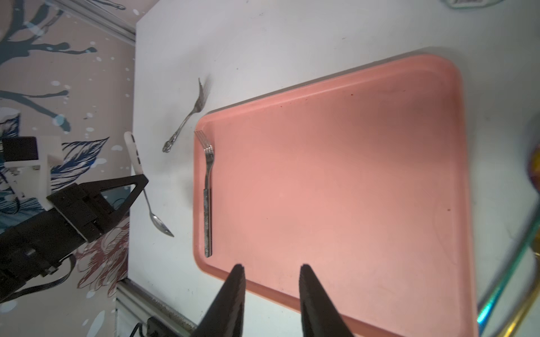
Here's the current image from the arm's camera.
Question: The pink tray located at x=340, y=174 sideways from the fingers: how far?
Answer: 8 cm right

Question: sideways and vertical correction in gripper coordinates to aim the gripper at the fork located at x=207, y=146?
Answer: 12 cm left / 4 cm down

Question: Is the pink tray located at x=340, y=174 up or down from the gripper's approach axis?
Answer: Down

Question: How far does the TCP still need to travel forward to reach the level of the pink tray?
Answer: 14 cm

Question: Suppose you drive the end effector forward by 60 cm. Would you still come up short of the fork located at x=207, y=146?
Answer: No

